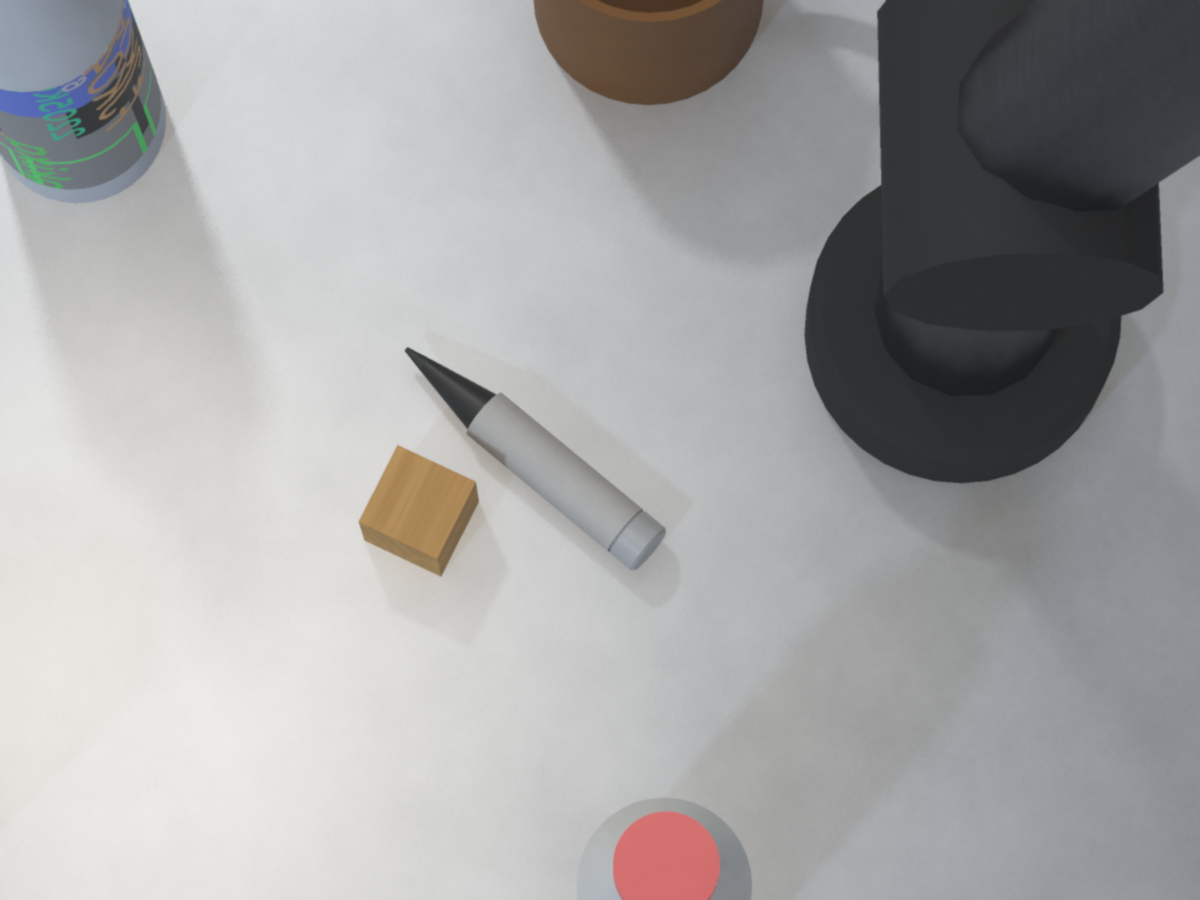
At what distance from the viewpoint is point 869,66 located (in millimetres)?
1229

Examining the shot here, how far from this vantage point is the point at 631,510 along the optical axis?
3.857 ft

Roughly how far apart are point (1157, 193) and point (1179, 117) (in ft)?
0.336

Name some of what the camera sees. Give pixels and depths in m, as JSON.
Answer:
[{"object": "block", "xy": [419, 510], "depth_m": 1.164}]

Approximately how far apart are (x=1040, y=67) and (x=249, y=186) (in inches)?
14.42

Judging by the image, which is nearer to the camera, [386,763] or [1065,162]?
[1065,162]

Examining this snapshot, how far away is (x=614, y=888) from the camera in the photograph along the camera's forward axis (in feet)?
3.393

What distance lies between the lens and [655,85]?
120.7cm

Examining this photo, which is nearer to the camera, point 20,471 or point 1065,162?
point 1065,162

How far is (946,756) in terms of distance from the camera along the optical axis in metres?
1.172

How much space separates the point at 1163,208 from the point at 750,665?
0.209m

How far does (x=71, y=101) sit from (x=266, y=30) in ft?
0.403

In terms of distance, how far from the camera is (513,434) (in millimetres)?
1180

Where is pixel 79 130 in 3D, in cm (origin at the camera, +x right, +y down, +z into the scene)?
(-16.5, -10.1, 115.2)

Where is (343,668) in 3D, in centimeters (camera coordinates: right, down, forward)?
(-8.3, 7.1, 118.0)

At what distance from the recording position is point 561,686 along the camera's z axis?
1.178 meters

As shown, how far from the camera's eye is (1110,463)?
47.06 inches
